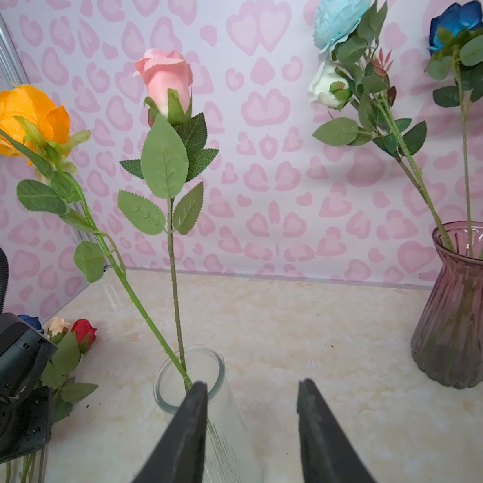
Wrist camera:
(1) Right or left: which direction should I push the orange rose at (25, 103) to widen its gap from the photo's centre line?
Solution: left
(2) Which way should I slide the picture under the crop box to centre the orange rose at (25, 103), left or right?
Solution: right
